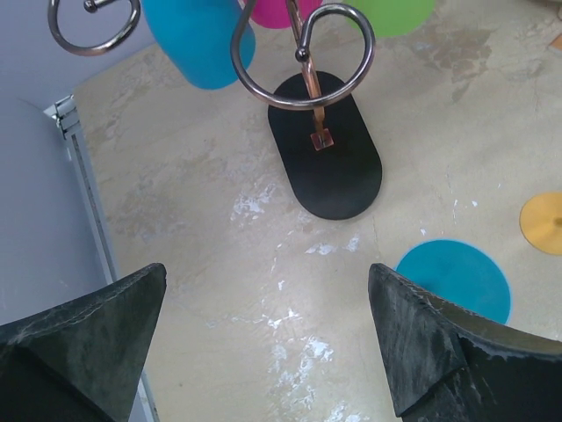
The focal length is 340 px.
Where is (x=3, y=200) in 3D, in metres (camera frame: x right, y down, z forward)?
(-0.369, -0.018, 0.441)

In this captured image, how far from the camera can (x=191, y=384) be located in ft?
1.457

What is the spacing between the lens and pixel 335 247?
445 millimetres

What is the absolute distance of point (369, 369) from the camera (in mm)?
405

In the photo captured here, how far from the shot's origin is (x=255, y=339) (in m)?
0.440

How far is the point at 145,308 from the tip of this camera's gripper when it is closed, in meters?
0.050

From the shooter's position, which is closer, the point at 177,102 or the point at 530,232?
the point at 530,232

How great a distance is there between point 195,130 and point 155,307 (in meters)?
0.434

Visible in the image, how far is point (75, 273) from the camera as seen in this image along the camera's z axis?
49.1 centimetres

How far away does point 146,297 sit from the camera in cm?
12.7

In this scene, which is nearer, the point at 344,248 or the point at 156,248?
the point at 344,248

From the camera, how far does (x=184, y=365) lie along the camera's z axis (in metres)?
0.452

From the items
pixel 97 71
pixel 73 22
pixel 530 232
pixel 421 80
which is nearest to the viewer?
pixel 530 232

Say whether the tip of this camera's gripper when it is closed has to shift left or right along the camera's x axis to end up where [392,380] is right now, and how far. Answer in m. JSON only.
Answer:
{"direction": "right", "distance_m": 0.045}

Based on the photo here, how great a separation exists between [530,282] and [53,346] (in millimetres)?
463

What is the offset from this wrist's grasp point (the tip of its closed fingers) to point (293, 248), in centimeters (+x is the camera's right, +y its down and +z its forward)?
(1.9, 2.1, 30.8)

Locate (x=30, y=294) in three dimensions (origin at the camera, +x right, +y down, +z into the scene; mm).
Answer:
(-311, 97, 411)

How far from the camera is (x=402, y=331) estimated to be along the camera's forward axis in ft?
0.351

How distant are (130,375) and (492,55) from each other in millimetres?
548

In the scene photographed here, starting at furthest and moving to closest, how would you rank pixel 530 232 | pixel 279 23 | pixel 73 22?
pixel 73 22
pixel 530 232
pixel 279 23

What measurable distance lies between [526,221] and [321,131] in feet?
0.880

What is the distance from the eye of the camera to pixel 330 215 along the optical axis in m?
0.436

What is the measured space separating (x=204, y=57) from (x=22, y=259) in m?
0.351

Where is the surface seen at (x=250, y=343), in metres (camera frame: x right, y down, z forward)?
(-0.045, 0.167, 0.440)

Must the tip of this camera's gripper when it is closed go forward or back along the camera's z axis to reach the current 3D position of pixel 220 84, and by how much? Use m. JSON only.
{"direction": "forward", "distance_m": 0.176}

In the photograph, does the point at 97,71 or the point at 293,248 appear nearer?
the point at 293,248

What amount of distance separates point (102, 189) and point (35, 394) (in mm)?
534
